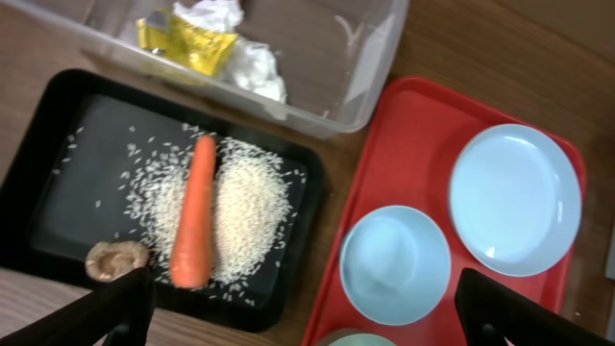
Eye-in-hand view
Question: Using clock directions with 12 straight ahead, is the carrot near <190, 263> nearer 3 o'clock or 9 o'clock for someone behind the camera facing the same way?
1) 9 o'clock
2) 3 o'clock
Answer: 1

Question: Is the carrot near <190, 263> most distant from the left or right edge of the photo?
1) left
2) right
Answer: 2

